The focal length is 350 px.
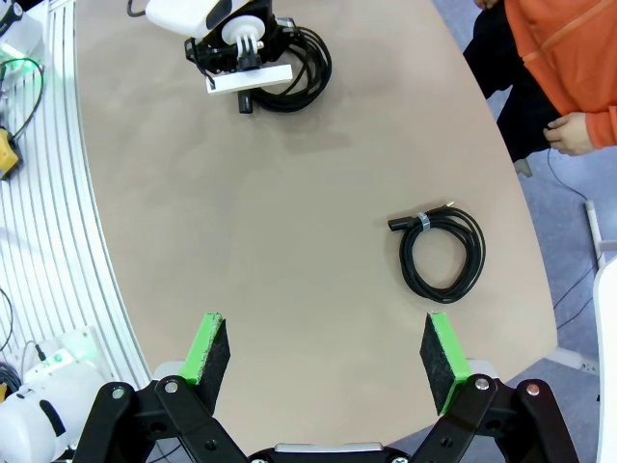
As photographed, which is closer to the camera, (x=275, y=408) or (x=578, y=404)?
(x=275, y=408)

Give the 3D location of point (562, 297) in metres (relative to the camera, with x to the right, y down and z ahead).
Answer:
(1.241, 0.289, 1.404)

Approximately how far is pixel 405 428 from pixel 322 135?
0.425 metres

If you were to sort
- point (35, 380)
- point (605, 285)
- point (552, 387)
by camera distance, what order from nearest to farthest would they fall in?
point (35, 380), point (605, 285), point (552, 387)

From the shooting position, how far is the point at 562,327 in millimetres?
1395

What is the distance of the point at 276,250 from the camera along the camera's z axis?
1.446 ft

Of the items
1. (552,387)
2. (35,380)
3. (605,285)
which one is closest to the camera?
(35,380)

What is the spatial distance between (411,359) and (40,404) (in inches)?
21.27

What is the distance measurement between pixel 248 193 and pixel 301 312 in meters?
0.165

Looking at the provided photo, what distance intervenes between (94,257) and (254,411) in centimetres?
39.4

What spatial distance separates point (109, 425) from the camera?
2.81 inches

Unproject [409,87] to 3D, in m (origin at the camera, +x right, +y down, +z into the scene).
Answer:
(0.146, -0.222, 0.471)

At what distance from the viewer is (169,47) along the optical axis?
0.446 m

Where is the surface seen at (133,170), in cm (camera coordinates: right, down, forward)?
(-23.9, -9.3, 43.1)

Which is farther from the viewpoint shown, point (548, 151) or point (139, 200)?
point (548, 151)

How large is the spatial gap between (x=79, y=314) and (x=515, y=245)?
753 mm

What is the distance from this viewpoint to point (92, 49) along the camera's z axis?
436mm

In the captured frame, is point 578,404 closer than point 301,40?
No

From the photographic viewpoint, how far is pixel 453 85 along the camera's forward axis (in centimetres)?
47.9

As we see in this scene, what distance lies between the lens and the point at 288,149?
0.450 metres

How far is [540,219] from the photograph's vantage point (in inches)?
55.89

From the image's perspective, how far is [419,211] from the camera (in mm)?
460

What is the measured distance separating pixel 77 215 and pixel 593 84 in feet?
3.334
